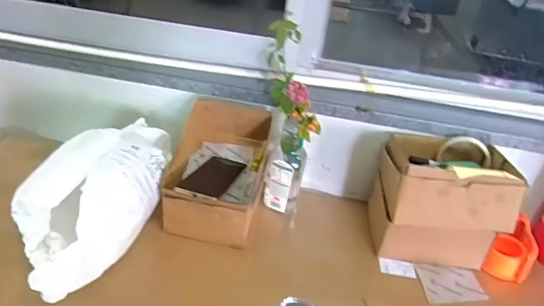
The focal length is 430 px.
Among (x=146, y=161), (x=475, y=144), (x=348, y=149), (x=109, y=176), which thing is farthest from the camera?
(x=348, y=149)

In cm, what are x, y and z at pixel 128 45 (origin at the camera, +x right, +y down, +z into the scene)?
(-28.9, -21.8, 85.8)

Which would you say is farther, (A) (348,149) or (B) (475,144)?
(A) (348,149)

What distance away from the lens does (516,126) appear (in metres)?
0.746

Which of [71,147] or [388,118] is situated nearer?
[71,147]

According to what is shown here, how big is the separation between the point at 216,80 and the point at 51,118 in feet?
1.424

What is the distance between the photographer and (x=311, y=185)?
0.874 m

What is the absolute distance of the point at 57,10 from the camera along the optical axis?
855 millimetres

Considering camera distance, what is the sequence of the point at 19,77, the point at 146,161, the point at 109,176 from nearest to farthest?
the point at 109,176, the point at 146,161, the point at 19,77

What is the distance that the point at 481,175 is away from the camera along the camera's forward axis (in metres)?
0.635

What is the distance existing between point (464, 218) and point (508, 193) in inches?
2.98

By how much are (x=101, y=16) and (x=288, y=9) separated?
1.349 feet

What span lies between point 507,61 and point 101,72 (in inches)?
86.11

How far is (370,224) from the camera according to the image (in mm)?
810

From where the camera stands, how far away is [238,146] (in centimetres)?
83.2

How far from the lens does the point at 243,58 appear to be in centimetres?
75.3

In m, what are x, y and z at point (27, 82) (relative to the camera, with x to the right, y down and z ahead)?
(-0.545, -0.158, 0.946)

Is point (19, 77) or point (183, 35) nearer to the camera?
point (183, 35)

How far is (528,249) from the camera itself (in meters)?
0.729

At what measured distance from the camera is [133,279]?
67.7cm

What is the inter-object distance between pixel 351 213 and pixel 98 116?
0.600 m

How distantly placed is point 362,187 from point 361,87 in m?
0.210

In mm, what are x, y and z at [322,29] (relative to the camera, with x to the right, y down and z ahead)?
(88, -214, 739)
